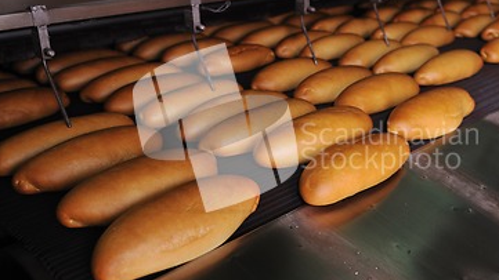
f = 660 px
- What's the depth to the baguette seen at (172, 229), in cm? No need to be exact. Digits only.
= 77
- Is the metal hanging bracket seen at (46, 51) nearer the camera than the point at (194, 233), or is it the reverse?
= point at (194, 233)
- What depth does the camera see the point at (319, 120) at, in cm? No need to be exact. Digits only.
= 100
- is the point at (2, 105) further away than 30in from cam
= yes
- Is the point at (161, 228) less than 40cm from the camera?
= no
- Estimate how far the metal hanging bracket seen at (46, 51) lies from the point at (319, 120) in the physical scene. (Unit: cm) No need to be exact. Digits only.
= 44
